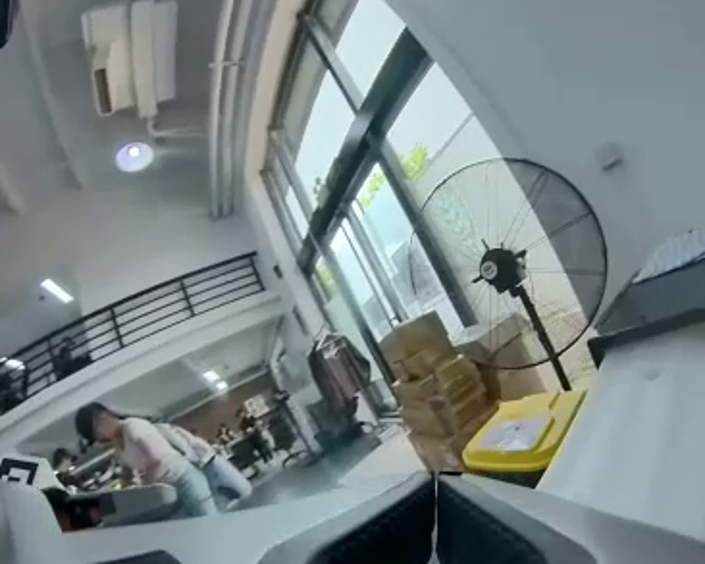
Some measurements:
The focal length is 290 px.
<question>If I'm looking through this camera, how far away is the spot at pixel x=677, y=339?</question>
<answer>The depth is 22.2 centimetres.</answer>
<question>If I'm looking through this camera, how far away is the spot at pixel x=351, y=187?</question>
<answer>The depth is 292.3 centimetres.</answer>
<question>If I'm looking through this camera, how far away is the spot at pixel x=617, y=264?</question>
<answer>The depth is 80.6 centimetres.</answer>
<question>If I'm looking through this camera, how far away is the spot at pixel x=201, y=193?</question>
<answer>The depth is 580.4 centimetres.</answer>
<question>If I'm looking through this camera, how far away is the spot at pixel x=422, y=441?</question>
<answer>The depth is 133.0 centimetres.</answer>
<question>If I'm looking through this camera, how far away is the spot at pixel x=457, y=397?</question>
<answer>The depth is 118.7 centimetres.</answer>
